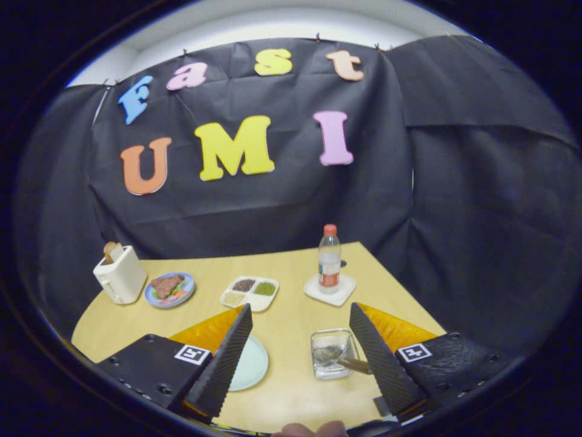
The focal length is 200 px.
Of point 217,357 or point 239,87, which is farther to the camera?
point 239,87

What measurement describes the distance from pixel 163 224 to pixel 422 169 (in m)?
1.312

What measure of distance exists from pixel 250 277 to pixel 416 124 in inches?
42.54

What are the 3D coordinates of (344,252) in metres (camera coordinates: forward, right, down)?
(0.777, 0.220, 0.159)

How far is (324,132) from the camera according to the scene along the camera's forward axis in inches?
32.53

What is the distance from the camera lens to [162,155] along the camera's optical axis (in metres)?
0.736

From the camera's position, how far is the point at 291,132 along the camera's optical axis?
0.815 m

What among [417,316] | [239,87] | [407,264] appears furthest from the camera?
[407,264]

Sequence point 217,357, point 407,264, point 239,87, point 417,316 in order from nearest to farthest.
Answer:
point 217,357, point 417,316, point 239,87, point 407,264

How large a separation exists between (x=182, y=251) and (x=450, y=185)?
51.91 inches

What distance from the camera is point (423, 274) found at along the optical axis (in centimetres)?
83.0

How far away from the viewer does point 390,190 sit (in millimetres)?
887

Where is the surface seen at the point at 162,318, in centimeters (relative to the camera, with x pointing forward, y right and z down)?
(40.6, -39.1, 33.1)

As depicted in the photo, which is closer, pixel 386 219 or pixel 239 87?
pixel 239 87

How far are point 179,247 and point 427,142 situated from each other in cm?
135.9

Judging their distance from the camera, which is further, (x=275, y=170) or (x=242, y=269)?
(x=275, y=170)

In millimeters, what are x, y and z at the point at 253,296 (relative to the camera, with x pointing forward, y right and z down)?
(519, -112, 257)

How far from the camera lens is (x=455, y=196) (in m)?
0.609

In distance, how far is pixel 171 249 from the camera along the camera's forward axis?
86.2 centimetres

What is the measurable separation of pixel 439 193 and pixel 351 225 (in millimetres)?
491

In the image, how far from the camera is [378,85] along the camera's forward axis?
734mm

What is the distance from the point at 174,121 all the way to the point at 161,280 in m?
0.801

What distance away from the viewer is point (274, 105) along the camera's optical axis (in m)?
0.763
